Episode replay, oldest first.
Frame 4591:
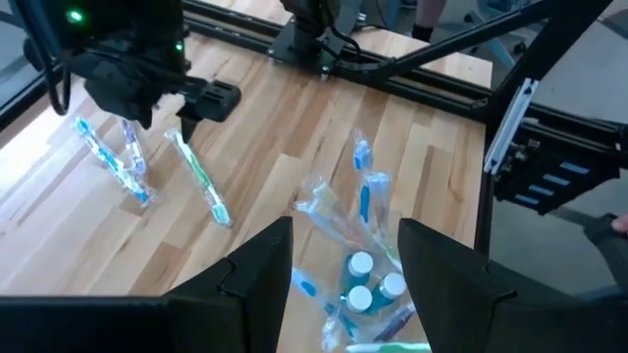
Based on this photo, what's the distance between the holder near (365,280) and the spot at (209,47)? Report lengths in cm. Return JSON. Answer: {"estimate_cm": 52.6}
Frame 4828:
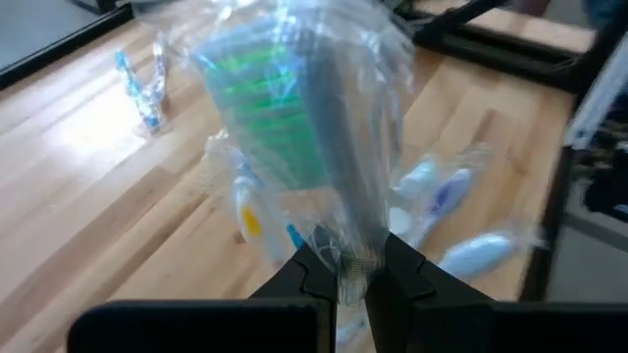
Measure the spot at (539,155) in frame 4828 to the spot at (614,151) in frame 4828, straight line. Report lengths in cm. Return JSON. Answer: {"estimate_cm": 19.6}
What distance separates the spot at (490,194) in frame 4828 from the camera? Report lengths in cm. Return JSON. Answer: {"estimate_cm": 35.3}
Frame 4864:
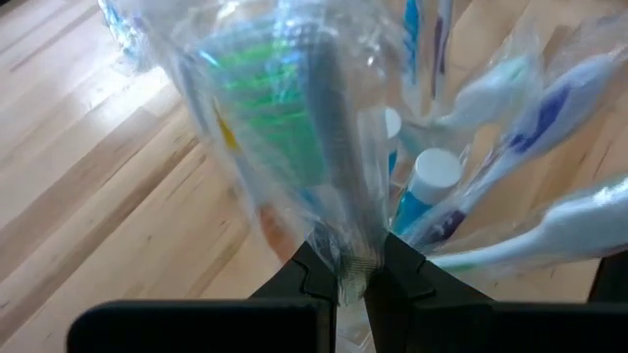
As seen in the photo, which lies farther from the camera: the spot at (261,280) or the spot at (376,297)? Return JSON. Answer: {"estimate": "spot at (261,280)"}
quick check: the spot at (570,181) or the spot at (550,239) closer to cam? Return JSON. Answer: {"estimate": "spot at (550,239)"}
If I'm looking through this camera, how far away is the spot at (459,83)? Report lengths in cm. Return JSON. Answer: {"estimate_cm": 30.3}
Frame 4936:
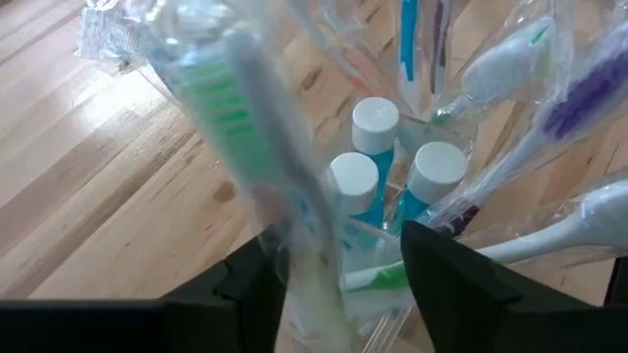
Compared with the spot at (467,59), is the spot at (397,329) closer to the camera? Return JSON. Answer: {"estimate": true}
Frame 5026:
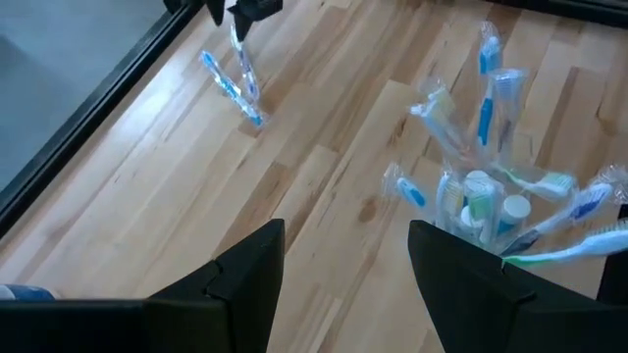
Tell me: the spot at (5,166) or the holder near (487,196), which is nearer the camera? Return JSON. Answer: {"estimate": "holder near (487,196)"}
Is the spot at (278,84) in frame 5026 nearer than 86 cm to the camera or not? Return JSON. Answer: {"estimate": true}
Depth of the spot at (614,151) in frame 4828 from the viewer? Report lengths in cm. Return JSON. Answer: {"estimate_cm": 47.2}
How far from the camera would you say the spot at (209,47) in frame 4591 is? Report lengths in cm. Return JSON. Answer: {"estimate_cm": 61.5}
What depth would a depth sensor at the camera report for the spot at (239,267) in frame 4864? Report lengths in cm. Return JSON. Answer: {"estimate_cm": 23.8}
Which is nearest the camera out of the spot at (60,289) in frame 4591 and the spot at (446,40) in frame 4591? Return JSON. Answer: {"estimate": "spot at (60,289) in frame 4591"}
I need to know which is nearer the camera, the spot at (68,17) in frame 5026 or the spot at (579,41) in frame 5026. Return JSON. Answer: {"estimate": "spot at (579,41) in frame 5026"}
